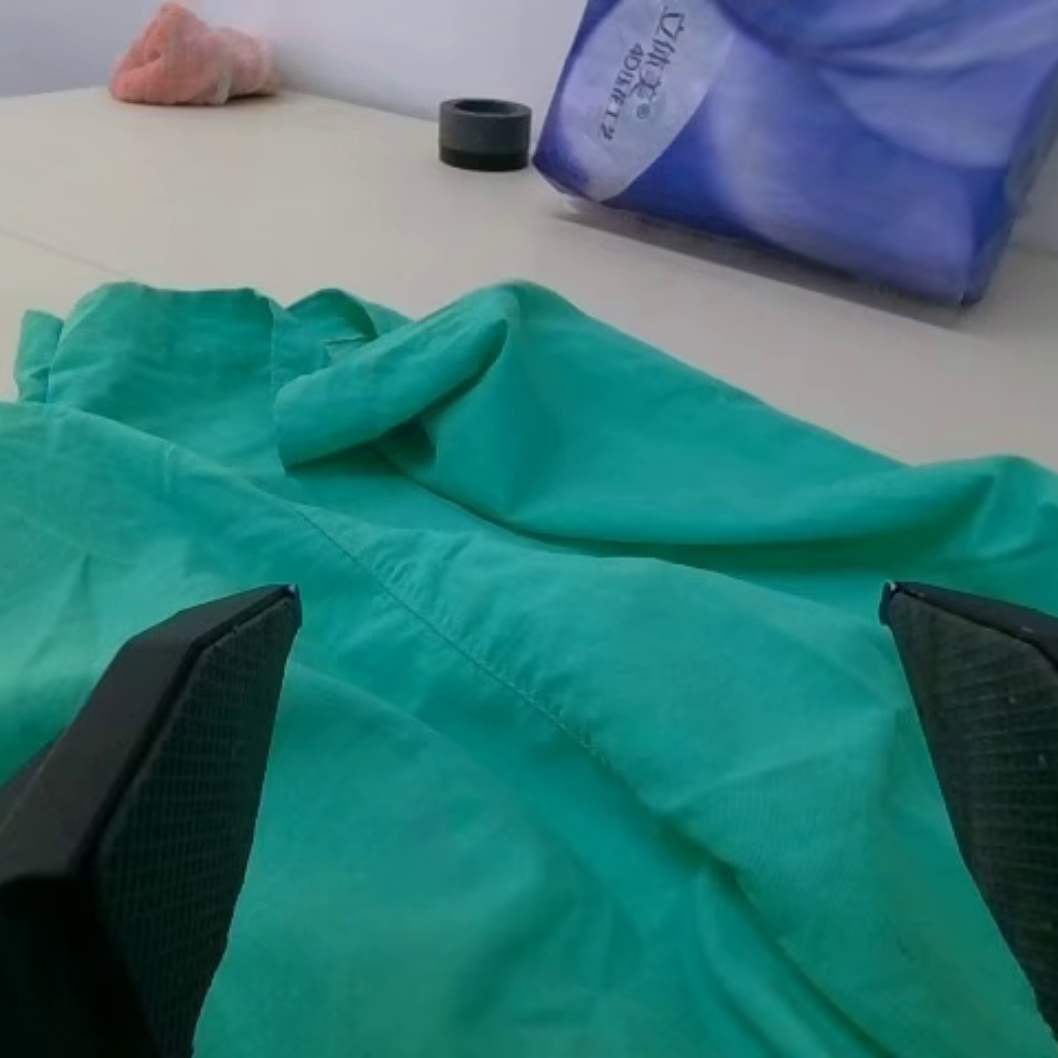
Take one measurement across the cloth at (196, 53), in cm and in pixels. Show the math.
Physical span: about 11.5 cm
Endpoints: (127, 52), (272, 56)
Apparent span = sqrt((272 - 127)^2 + (56 - 52)^2) = 145 px
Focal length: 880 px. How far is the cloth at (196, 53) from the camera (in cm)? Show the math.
Depth = focal length * physical span / apparent span = 880 * 11.5 / 145 = 69.8 cm
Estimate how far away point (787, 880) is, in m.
0.141
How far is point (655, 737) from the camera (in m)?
0.166
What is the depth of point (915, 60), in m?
0.393
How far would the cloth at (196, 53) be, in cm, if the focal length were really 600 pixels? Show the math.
Depth = focal length * physical span / apparent span = 600 * 11.5 / 145 = 47.6 cm
